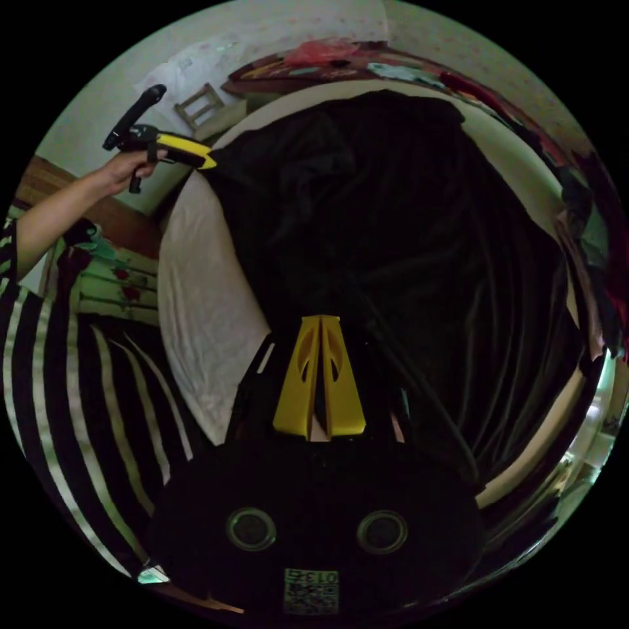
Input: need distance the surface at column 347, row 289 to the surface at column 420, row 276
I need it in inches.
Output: 3.2
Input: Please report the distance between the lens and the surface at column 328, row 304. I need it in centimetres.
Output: 18.8
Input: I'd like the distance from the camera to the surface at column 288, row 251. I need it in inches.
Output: 7.9
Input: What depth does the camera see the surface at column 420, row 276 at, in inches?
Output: 6.8
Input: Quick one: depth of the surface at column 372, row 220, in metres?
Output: 0.185
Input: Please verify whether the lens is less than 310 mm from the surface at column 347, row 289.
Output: yes
